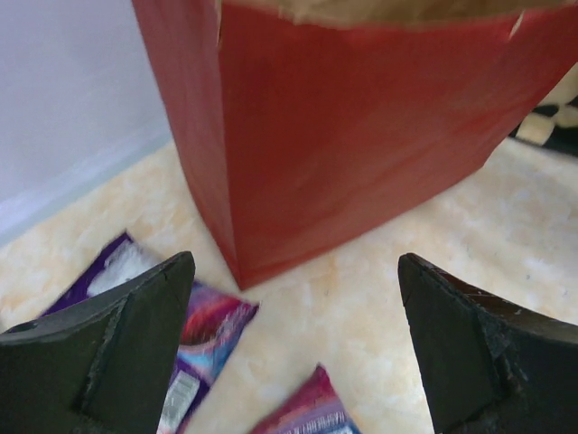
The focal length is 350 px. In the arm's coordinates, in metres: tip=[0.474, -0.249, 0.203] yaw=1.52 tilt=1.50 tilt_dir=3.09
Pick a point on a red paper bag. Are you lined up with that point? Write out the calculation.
Red paper bag: pixel (318, 127)
Spot straight below the gripper: (301, 367)
Gap right in the picture ≈ 0.010 m
Gap up in the picture ≈ 0.049 m
Picture right, in the arm's axes = (cos(yaw), sin(yaw)) = (cos(1.52), sin(1.52)) = (0.051, 0.999)
Picture up, in the arm's axes = (-sin(yaw), cos(yaw)) = (-0.999, 0.051)
Move = gap right · picture right + gap up · picture up = 0.010 · (0.051, 0.999) + 0.049 · (-0.999, 0.051) = (-0.048, 0.012) m
Goal = tip + move = (0.474, -0.249) + (-0.048, 0.012) = (0.426, -0.237) m
Length of the move = √((-0.048)² + 0.012²) = 0.049 m
Lined up (within 0.02 m)? 0.049 ≥ 0.02, so no
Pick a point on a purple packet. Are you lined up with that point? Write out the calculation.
Purple packet: pixel (218, 316)
Spot straight below the gripper: (301, 367)
Gap right in the picture ≈ -0.068 m
Gap up in the picture ≈ 0.032 m
Picture right, in the arm's axes = (cos(yaw), sin(yaw)) = (cos(1.52), sin(1.52)) = (0.051, 0.999)
Picture up, in the arm's axes = (-sin(yaw), cos(yaw)) = (-0.999, 0.051)
Move = gap right · picture right + gap up · picture up = -0.068 · (0.051, 0.999) + 0.032 · (-0.999, 0.051) = (-0.035, -0.066) m
Goal = tip + move = (0.474, -0.249) + (-0.035, -0.066) = (0.439, -0.315) m
Length of the move = √((-0.035)² + (-0.066)²) = 0.075 m
Lined up (within 0.02 m)? 0.075 ≥ 0.02, so no
